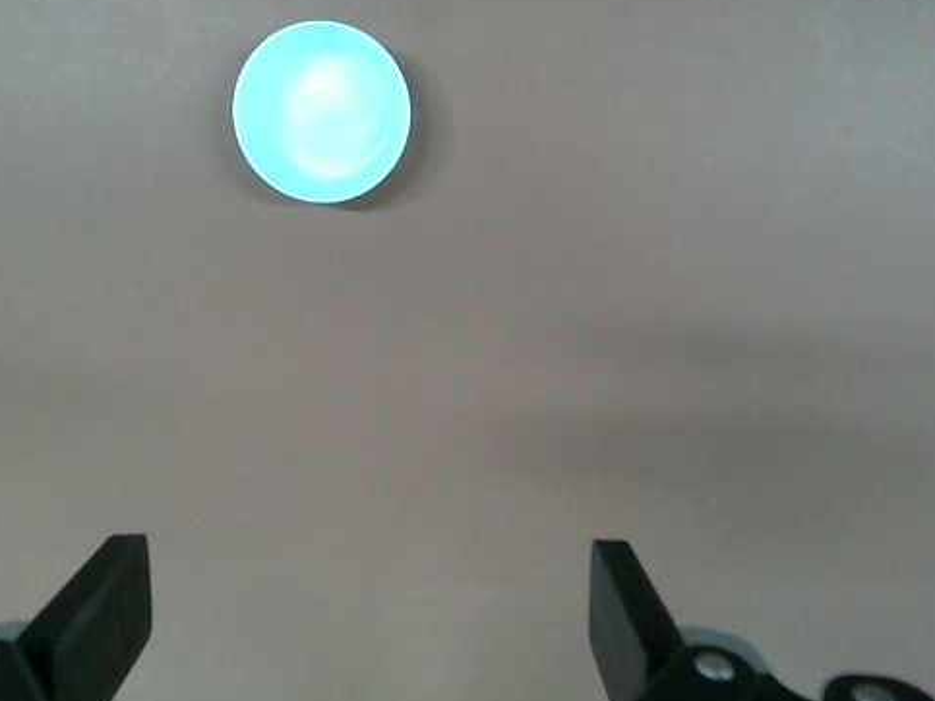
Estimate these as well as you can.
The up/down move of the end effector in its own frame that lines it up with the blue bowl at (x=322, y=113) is 5 inches up.
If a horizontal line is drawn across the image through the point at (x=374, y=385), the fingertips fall below it.
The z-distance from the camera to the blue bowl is 21 inches.
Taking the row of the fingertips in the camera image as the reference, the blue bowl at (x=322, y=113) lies above it.
